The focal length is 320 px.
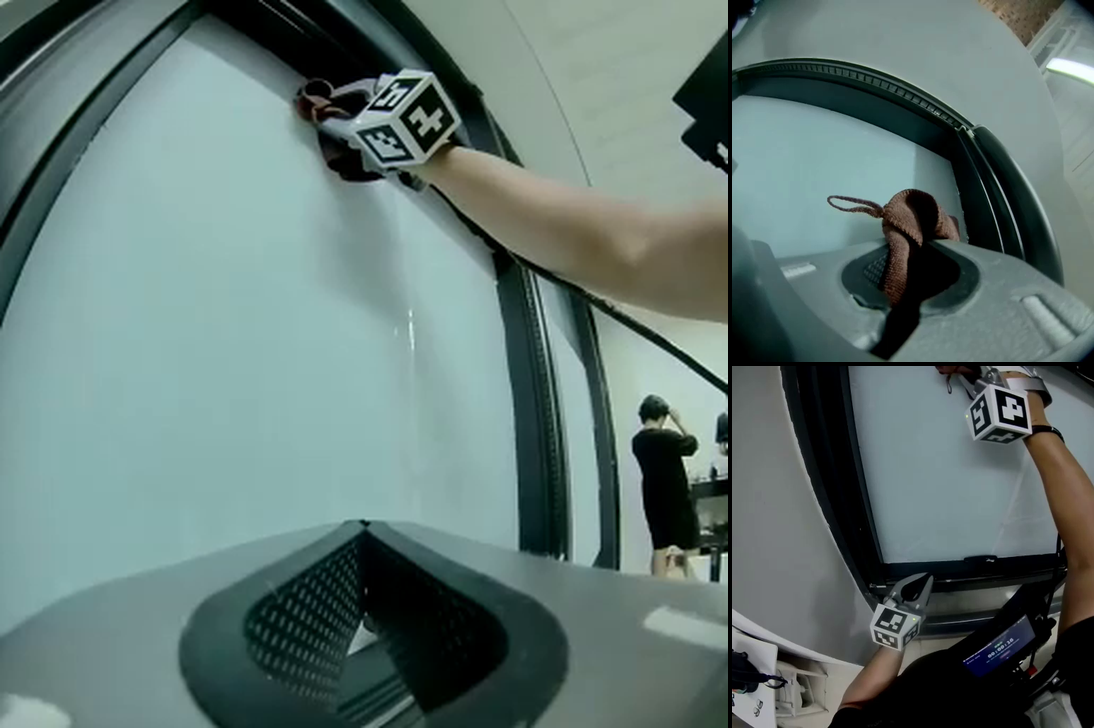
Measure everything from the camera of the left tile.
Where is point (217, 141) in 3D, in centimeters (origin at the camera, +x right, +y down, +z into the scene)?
(-15.3, -23.4, 28.0)

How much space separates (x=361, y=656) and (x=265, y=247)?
0.415 metres

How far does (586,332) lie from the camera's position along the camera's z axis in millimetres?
2041

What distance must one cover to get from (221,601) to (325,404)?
0.844 ft

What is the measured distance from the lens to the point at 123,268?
206 mm

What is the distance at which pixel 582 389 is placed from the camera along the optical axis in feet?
5.541

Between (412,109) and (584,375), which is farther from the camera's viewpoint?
(584,375)

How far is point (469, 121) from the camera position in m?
1.059

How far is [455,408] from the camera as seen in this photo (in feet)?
1.623

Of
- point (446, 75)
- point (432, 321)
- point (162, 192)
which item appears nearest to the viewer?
point (162, 192)

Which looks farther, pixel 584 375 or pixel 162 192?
pixel 584 375

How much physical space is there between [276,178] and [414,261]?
0.254m

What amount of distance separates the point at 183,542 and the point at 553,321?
5.113 ft

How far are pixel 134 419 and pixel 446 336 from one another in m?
0.450

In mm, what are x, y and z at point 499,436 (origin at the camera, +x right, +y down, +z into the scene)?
(271, 144, 602)

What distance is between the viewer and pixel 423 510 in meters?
0.385

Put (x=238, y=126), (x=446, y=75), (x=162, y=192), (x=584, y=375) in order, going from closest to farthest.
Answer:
(x=162, y=192)
(x=238, y=126)
(x=446, y=75)
(x=584, y=375)

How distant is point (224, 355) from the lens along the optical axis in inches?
9.87

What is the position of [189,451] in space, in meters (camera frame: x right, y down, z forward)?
(-0.129, 0.064, 0.216)

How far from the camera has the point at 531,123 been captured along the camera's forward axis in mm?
1257

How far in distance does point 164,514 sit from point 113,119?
34.0cm

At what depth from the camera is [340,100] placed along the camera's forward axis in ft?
1.156
